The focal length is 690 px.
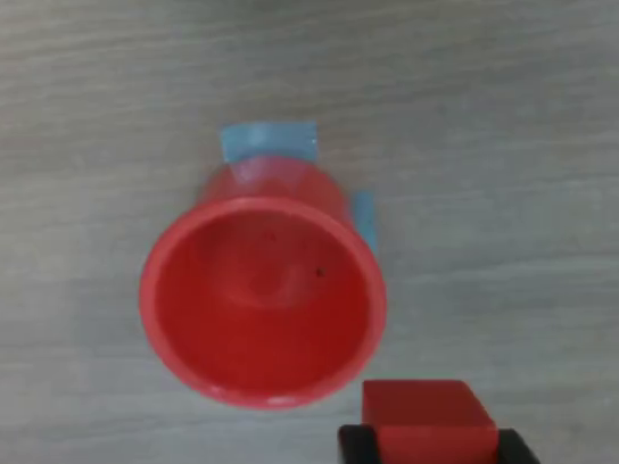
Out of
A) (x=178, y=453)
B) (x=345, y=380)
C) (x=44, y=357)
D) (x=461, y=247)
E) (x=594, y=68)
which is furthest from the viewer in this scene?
(x=178, y=453)

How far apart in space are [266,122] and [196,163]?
3.8cm

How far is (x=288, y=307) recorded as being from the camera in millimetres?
333

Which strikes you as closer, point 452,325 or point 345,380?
point 345,380

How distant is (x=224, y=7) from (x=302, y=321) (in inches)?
5.62

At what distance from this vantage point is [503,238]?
0.335 metres

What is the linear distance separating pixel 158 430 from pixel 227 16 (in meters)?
0.225

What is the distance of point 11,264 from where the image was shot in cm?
34.2

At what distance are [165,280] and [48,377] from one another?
0.462ft

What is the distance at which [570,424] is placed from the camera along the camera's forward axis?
379 mm

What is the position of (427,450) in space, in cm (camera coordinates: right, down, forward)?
(2.4, 4.5, 14.6)

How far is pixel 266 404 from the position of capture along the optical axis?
28.2cm

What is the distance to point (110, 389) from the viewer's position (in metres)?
0.372

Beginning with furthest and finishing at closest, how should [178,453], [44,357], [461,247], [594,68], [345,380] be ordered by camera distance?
[178,453], [44,357], [461,247], [594,68], [345,380]

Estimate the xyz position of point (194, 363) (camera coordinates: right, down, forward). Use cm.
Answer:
(-4.7, 5.3, 28.1)

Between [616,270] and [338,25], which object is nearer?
[338,25]

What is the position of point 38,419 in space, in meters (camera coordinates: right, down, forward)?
(-0.148, 0.102, 0.380)

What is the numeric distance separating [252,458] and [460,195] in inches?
7.42

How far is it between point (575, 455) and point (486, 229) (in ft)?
0.484

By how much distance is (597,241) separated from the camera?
1.100ft

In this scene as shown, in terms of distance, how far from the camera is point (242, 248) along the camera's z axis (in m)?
0.325

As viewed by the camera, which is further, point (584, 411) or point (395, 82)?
point (584, 411)

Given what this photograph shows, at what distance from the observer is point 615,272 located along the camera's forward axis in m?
0.342
